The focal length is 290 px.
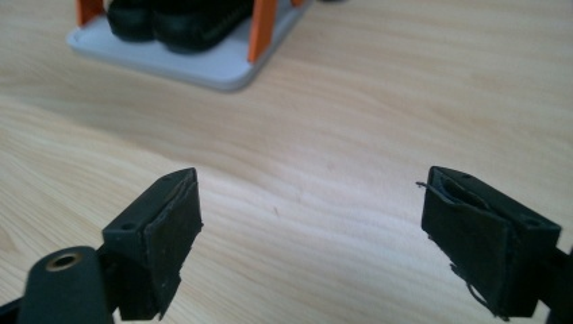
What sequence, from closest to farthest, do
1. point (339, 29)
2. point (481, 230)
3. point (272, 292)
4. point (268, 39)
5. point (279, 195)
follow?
point (481, 230)
point (272, 292)
point (279, 195)
point (268, 39)
point (339, 29)

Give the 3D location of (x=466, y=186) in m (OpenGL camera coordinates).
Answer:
(0.050, -0.007, -0.080)

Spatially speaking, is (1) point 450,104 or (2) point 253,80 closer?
(1) point 450,104

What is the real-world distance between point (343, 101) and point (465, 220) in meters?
0.19

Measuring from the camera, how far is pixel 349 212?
19.8cm

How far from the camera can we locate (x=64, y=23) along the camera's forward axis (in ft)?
1.26

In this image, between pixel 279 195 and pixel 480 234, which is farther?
pixel 279 195

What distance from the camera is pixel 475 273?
0.07 meters

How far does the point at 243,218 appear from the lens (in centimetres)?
20.3

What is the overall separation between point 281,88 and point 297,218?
13.1cm

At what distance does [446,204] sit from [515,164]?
17.1 centimetres

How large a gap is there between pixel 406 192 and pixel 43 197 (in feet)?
0.90

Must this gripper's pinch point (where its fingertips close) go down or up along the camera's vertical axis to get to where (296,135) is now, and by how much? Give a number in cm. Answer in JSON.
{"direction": "up", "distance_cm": 2.8}

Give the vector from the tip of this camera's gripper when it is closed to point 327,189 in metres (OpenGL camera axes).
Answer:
(0.021, -0.013, -0.097)

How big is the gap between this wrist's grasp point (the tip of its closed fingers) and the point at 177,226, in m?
0.05

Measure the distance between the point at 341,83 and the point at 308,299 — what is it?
0.19 metres

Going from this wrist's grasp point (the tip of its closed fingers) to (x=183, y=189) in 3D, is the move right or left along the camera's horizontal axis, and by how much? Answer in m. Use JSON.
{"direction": "left", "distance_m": 0.039}

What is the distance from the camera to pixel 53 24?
386 mm

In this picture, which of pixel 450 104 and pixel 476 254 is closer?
pixel 476 254

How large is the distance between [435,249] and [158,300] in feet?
0.55

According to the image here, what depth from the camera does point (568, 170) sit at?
201 mm

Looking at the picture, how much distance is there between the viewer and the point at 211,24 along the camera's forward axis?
29.2cm

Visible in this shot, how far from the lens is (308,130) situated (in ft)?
0.80

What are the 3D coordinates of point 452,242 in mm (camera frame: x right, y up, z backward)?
(47, -23, -83)

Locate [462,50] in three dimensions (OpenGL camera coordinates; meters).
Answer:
(0.172, 0.108, -0.284)

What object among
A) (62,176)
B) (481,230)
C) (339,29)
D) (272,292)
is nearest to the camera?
(481,230)

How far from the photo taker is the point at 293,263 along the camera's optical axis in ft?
0.60
